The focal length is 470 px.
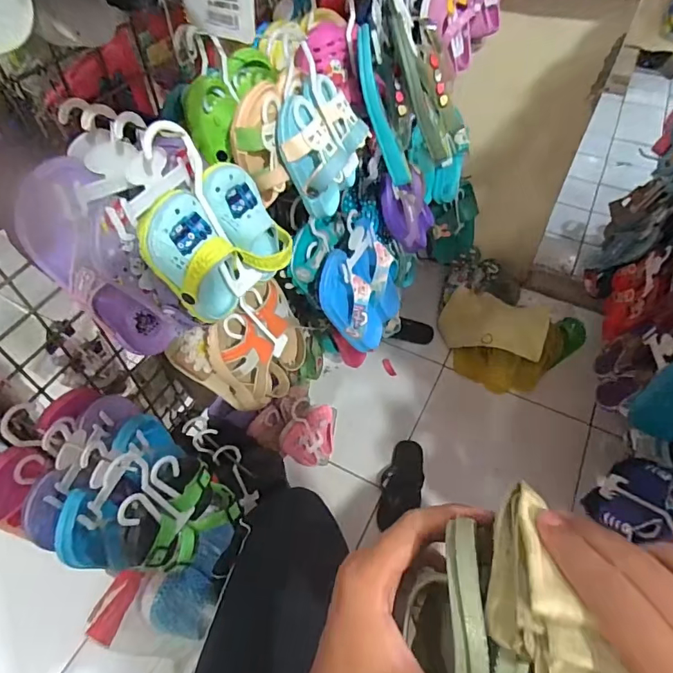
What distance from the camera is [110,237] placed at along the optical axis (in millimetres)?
401

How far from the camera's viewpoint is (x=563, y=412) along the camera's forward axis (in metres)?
1.19

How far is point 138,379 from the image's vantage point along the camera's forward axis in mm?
733

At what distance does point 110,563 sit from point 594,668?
0.50 meters

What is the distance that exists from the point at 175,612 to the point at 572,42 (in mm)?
1261

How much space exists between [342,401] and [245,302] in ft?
2.02

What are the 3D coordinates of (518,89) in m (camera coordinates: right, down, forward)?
(0.404, -0.550, 1.045)

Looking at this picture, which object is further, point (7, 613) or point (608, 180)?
point (608, 180)

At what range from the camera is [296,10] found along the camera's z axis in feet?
2.20

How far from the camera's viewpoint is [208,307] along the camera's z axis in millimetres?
446

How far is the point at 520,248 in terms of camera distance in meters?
1.38

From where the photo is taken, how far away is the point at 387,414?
1209 mm

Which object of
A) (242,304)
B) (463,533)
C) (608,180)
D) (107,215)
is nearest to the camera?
(463,533)

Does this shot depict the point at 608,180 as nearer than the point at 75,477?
No

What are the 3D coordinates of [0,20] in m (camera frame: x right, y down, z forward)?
(-0.166, -0.156, 0.232)

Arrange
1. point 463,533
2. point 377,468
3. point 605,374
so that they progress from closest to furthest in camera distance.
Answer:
point 463,533 < point 605,374 < point 377,468

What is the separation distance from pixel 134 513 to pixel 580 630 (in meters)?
0.47

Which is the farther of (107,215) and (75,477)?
(75,477)

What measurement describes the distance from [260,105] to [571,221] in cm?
151.6

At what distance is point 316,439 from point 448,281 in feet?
2.30

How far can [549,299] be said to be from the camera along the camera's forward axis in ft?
4.62

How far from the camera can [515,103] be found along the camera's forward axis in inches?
42.23

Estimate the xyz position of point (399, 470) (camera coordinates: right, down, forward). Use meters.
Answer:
(0.149, 0.316, 1.114)
